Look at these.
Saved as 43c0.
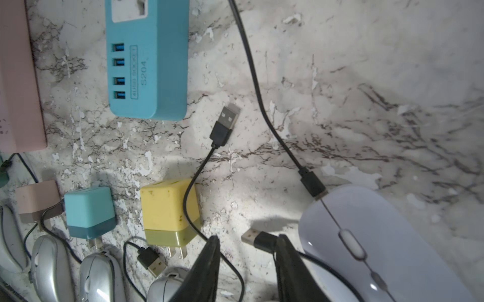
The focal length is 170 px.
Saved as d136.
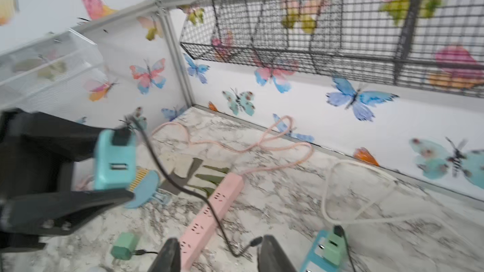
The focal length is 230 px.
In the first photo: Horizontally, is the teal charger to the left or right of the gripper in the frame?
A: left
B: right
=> A
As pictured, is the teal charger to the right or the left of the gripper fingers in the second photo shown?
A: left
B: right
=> A
